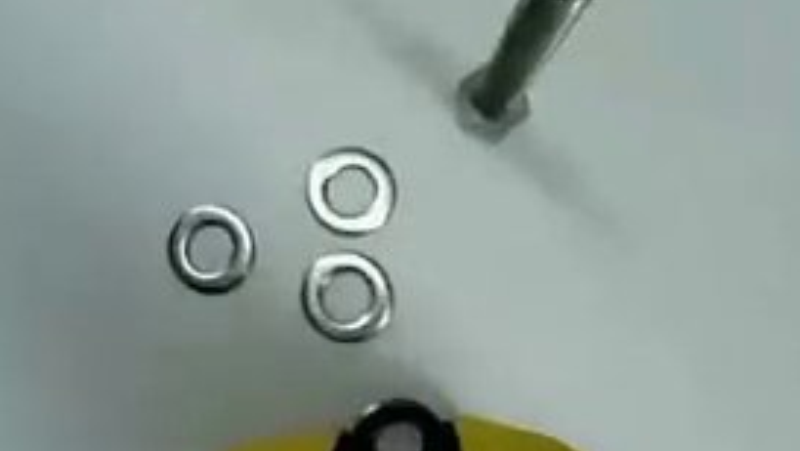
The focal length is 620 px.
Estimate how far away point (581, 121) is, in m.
0.140
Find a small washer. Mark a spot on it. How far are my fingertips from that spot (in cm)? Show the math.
Where the fingertips would meet: at (420, 407), depth ≈ 12.8 cm
Small washer: at (353, 156), depth ≈ 13.7 cm
Forward = object depth - fingertip depth = 13.7 - 12.8 = 0.9 cm
Right of the fingertips ≈ -1.5 cm
Down from the fingertips ≈ -5.5 cm
Distance = sqrt(forward^2 + right^2 + down^2) = sqrt(0.9^2 + (-1.5)^2 + (-5.5)^2) = 5.8 cm
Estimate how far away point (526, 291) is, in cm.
13.0
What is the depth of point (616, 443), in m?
0.121
